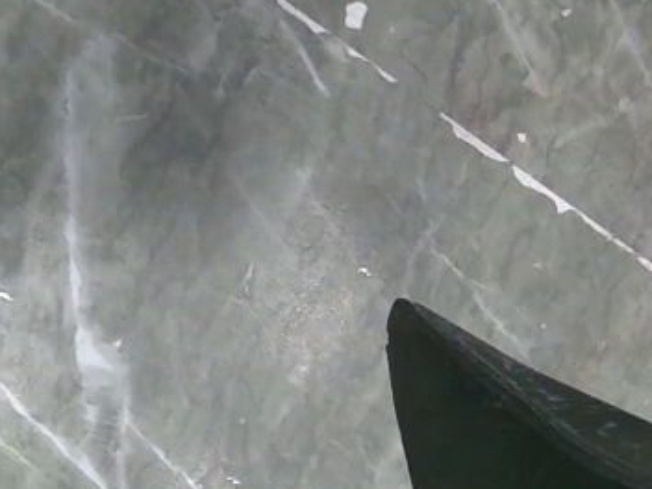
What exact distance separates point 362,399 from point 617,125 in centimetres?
11.0

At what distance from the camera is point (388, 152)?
23.4 cm

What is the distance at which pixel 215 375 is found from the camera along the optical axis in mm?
237

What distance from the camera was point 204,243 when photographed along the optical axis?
0.744 ft

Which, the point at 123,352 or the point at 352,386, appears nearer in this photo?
the point at 123,352

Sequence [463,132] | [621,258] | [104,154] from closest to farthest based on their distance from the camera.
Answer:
1. [104,154]
2. [463,132]
3. [621,258]

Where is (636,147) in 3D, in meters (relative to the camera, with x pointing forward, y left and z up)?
(0.252, -0.089, 0.029)

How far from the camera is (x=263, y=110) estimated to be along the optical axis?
222 mm

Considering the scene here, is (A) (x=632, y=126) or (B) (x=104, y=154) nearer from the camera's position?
(B) (x=104, y=154)

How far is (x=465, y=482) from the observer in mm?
113

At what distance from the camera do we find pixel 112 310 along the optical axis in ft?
0.738

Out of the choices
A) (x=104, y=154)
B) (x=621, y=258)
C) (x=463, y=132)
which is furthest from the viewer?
(x=621, y=258)

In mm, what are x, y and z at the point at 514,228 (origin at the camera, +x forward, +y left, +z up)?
(249, -54, 5)

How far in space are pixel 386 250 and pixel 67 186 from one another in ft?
0.308

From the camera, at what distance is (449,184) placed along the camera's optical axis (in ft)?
0.788

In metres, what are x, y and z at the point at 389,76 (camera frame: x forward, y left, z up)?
(0.228, -0.017, 0.047)

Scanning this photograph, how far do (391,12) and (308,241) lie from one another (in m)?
0.068

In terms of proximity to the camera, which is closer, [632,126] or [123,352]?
[123,352]

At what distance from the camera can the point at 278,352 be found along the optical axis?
24.0 centimetres

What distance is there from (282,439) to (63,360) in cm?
7.1

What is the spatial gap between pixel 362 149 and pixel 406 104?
1.7 cm

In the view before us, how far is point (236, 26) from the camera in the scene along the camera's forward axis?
214mm

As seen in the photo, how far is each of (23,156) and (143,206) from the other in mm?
36
